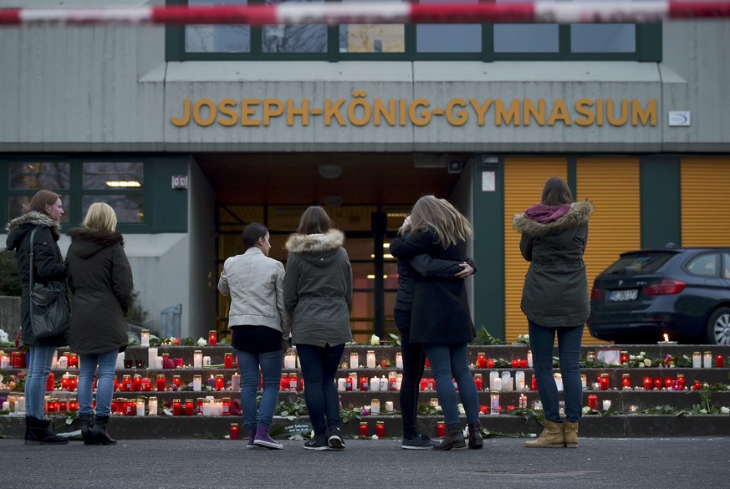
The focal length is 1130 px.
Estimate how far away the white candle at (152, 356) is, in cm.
1140.6
